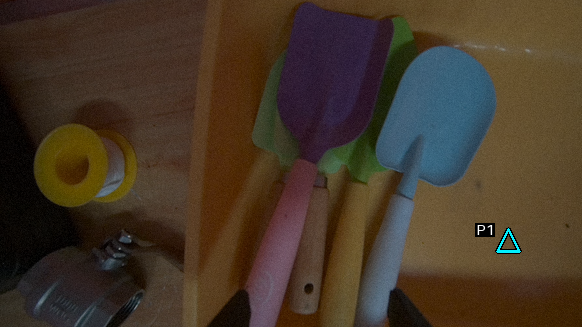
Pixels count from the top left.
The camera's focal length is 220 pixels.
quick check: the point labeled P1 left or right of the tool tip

Right

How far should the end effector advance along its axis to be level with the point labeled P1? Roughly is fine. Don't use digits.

Seventy millimetres

